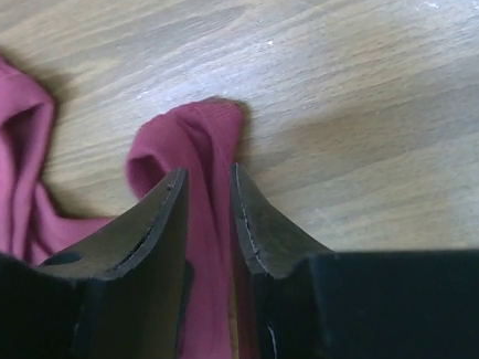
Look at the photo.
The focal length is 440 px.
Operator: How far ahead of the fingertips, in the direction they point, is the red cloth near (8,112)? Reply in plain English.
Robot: In the gripper's forward direction, the gap from the tips to the red cloth near (8,112) measures 8.1 centimetres.
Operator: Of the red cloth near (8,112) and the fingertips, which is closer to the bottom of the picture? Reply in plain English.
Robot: The fingertips are nearer the bottom of the picture than the red cloth near (8,112).
